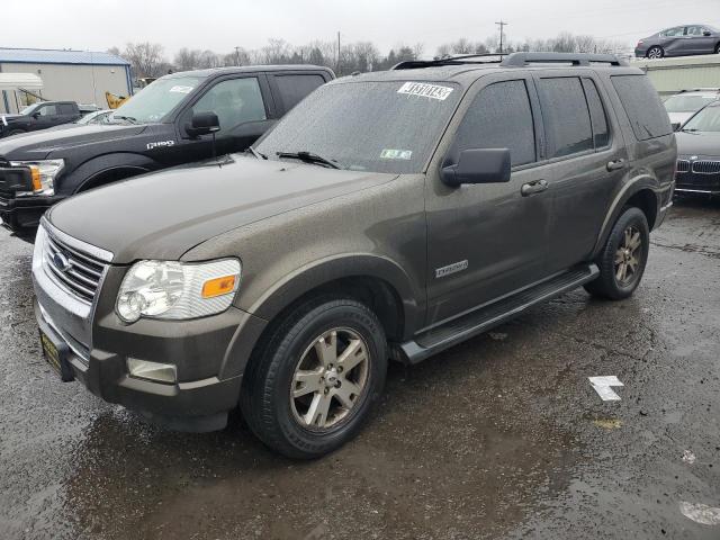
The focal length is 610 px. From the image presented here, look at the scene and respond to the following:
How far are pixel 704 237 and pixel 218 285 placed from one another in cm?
704

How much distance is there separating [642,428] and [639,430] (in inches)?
1.5

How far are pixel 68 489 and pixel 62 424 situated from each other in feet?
2.14

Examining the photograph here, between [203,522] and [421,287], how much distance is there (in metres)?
1.57

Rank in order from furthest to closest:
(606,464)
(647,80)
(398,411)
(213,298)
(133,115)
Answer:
(133,115) > (647,80) > (398,411) > (606,464) > (213,298)

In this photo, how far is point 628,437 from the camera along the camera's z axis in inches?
127

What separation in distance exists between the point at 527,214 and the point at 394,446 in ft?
5.53

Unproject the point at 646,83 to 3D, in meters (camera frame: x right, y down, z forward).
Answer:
(2.43, -1.58, 5.14)

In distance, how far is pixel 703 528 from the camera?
8.29 feet

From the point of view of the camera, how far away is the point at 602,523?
2.57 m

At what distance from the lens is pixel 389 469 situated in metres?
2.96

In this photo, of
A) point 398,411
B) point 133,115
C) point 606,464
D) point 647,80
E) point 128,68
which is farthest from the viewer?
point 128,68

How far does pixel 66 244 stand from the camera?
114 inches

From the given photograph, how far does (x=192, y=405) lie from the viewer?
2545mm

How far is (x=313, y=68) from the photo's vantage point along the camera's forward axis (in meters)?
7.13

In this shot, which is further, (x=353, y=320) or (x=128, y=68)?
(x=128, y=68)

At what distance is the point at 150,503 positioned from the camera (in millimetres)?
2730

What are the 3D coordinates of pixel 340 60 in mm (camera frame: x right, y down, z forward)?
(-1919, -20453, 59062)

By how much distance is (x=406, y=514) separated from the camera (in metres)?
2.64

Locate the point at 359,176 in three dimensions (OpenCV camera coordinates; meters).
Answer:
(0.00, -0.51, 3.30)

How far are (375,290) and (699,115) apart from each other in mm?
9395

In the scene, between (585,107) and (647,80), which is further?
(647,80)

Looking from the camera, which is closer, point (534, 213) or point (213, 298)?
point (213, 298)
